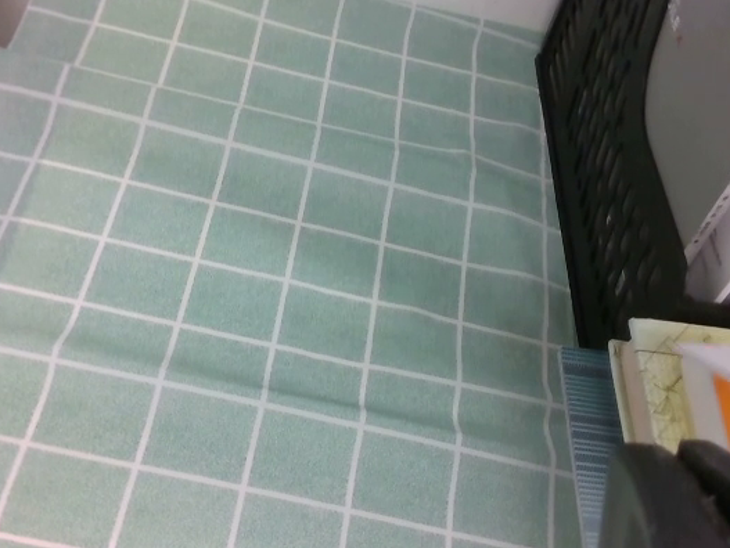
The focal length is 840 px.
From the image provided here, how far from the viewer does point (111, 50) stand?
52.2 cm

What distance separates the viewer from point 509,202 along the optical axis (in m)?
0.518

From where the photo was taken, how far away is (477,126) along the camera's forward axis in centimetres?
55.5

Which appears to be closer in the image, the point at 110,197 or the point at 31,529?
the point at 31,529

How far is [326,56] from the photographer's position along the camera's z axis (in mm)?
562

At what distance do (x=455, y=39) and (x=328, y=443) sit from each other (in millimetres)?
323

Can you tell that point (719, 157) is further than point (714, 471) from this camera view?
Yes

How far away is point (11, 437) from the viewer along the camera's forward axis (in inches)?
14.62

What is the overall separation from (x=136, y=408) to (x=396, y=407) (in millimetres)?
126

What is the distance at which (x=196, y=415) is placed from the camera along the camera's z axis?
1.296ft

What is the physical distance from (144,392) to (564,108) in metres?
0.322

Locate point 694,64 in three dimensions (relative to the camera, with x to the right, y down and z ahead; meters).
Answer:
(0.147, -0.094, 0.384)

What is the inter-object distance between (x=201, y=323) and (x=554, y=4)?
1.146 feet

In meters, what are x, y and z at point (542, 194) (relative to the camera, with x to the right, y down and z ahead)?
(0.111, -0.050, 0.530)

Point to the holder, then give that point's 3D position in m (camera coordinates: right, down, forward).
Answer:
[607,158], at (0.134, -0.064, 0.471)

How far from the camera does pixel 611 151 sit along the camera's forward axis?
1.535 ft

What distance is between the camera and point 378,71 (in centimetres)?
56.6

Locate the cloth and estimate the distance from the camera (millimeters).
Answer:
(255, 298), 441 millimeters

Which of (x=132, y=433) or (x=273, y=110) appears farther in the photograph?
(x=273, y=110)
